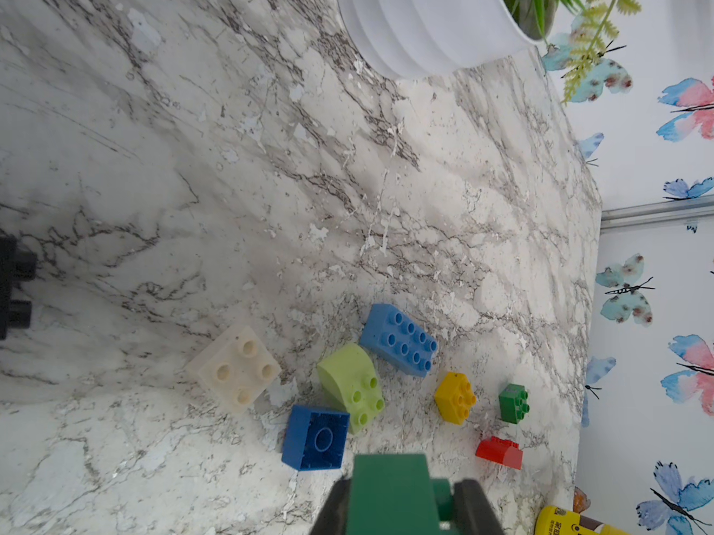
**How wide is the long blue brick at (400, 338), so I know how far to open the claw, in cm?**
3.6

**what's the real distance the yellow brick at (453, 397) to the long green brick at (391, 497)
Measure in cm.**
26.5

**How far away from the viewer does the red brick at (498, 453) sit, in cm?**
38.7

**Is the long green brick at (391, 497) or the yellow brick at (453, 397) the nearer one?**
long green brick

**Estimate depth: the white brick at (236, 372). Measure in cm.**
19.6

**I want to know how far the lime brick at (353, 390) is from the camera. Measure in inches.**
9.5

